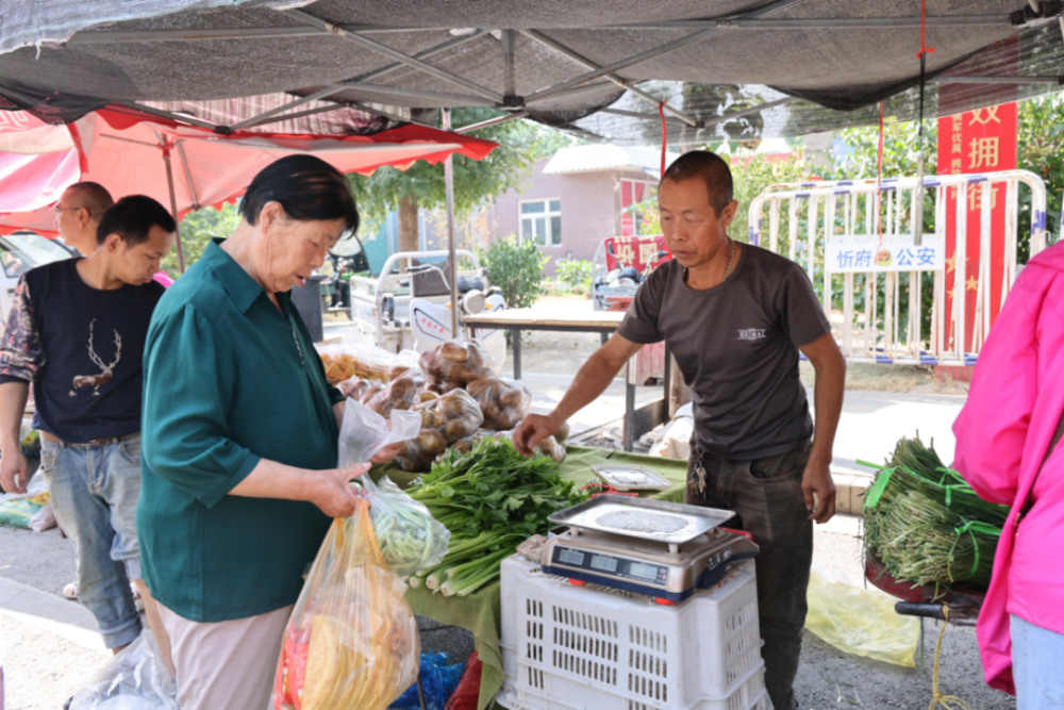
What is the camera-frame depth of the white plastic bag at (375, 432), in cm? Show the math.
Edges: (339, 432), (418, 432)
Real span across the line of sight ≈ 20.4 cm
Apparent span = 418 - 339 = 79 px
Focal length ≈ 720 px
Depth = focal length * real span / apparent span = 720 * 20.4 / 79 = 185.9 cm
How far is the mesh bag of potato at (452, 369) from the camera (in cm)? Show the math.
Edges: (425, 381), (493, 358)
Real span across the line of sight ≈ 36.7 cm
Apparent span = sqrt((493 - 425)^2 + (381 - 358)^2) = 72 px
Depth = focal length * real span / apparent span = 720 * 36.7 / 72 = 367.0 cm
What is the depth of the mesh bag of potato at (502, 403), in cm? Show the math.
Edges: (468, 392), (530, 392)
Real span across the line of sight ≈ 30.6 cm
Apparent span = 530 - 468 = 62 px
Depth = focal length * real span / apparent span = 720 * 30.6 / 62 = 355.4 cm
